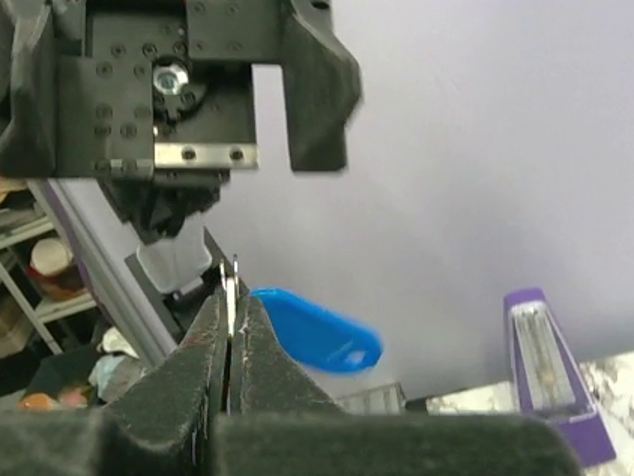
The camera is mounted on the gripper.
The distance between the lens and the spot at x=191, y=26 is 239 millimetres.
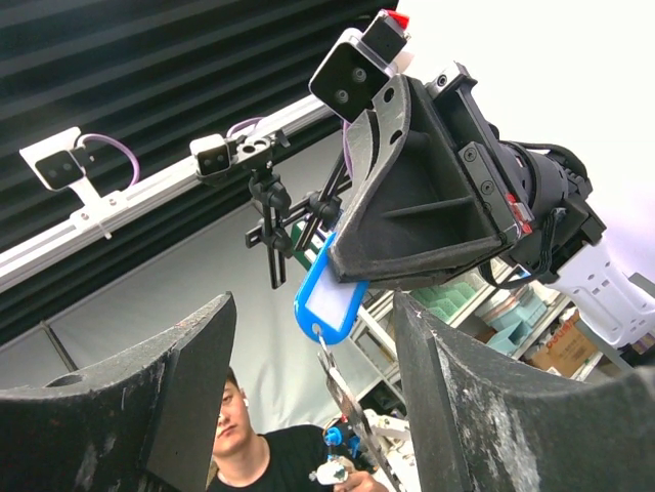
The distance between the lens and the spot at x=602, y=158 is 547 millimetres.
